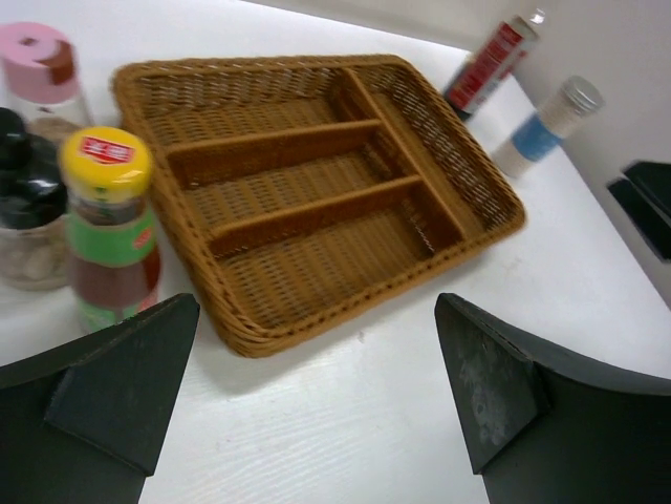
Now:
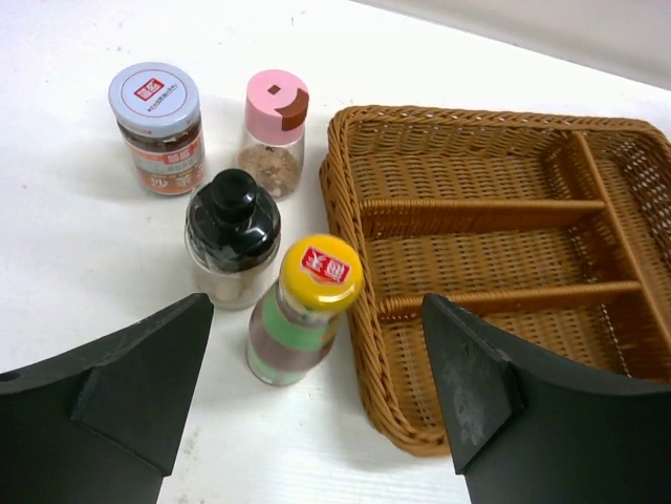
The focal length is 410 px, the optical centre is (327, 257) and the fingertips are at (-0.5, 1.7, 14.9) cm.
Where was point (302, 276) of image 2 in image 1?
[83, 161]
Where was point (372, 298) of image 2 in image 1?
[197, 231]
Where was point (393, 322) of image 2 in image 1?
[230, 257]
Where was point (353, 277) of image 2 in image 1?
[141, 158]
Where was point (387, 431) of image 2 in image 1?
[242, 339]
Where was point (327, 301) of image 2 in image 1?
[118, 181]
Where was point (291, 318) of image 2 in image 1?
[94, 219]
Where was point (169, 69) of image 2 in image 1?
out of view
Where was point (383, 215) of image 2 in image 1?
[191, 162]
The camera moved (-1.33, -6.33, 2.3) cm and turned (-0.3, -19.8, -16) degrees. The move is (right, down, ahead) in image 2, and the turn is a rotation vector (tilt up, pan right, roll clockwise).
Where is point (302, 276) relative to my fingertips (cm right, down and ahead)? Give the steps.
Same point in image 1: (83, 161)
Lens distortion: small
Without the rotation = (83, 161) rotated by (0.3, 19.8, 16) degrees = (276, 132)
Parallax in y = 132 - 276 = -144 px
Pixels from centre = 132 - 257 = -125 px
Depth = (focal length * move down - pixels from centre * move ahead) / parallax = (410 * (-6.33) - (-125) * 2.3) / (-144) = (-2595.3 - (-287.5)) / (-144) = -2307.8 / (-144) = 16.0 cm
Right of the camera = (x - centre x) * depth / focal length = (302 - 327) * 16.0 / 410 = -1.0 cm
Down from the camera = (y - centre y) * depth / focal length = (276 - 257) * 16.0 / 410 = 0.7 cm
Offset = (right, down, depth) - fingertips = (-1.0, 0.7, 16.0) - (-0.5, 1.7, 14.9) = (-0.5, -1.0, 1.1) cm
Between the fingers? maybe
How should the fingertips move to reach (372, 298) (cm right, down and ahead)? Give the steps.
Same point in image 1: (197, 231)
Lens distortion: small
Without the rotation = (197, 231) rotated by (0.3, 19.8, 16) degrees = (353, 216)
Parallax in y = 216 - 298 = -82 px
Pixels from centre = 216 - 257 = -41 px
Depth = (focal length * move down - pixels from centre * move ahead) / parallax = (410 * (-6.33) - (-41) * 2.3) / (-82) = (-2595.3 - (-94.3)) / (-82) = -2501 / (-82) = 30.5 cm
Right of the camera = (x - centre x) * depth / focal length = (372 - 327) * 30.5 / 410 = 3.3 cm
Down from the camera = (y - centre y) * depth / focal length = (298 - 257) * 30.5 / 410 = 3.0 cm
Offset = (right, down, depth) - fingertips = (3.3, 3.0, 30.5) - (-0.5, 1.7, 14.9) = (3.8, 1.3, 15.6) cm
Between the fingers? no
